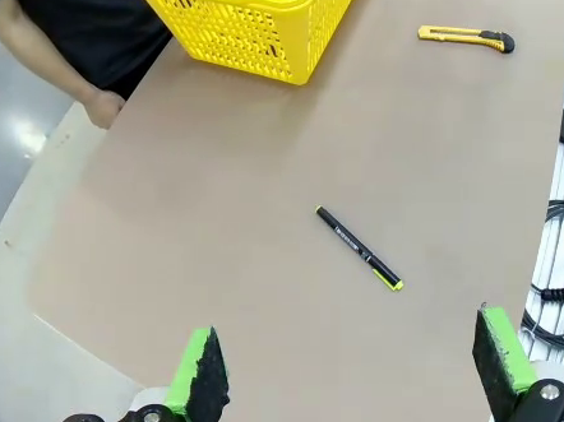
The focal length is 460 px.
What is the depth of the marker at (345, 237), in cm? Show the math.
Actual size ≈ 13.3 cm
Opposite edges: (316, 209), (401, 289)
Size in pixels = √((401 − 316)² + (289 − 209)²) = 117 px
Distance = focal length × actual size / size in pixels = 460 × 13.3 / 117 = 52.3 cm
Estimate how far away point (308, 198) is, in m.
0.551
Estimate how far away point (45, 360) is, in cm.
132.2
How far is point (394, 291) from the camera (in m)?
0.495
